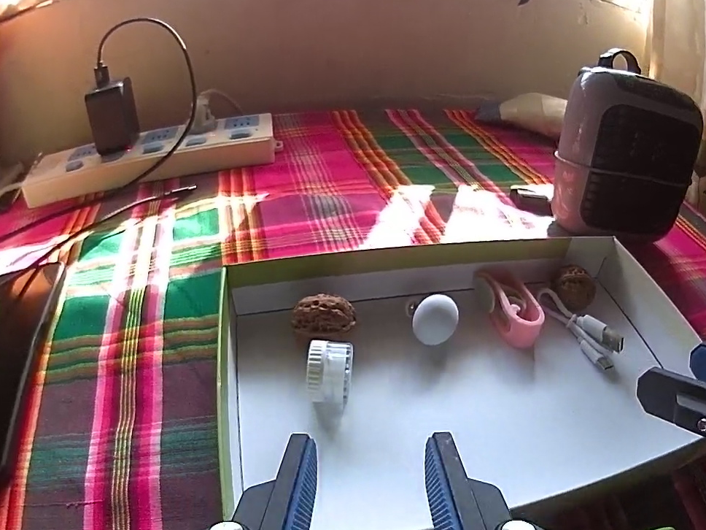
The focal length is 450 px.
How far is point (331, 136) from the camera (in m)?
0.428
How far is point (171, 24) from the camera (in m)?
0.387
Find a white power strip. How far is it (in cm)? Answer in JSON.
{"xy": [242, 140], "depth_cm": 35.8}
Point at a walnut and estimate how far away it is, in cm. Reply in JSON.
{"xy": [323, 315], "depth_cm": 20.7}
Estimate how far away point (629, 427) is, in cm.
20.0
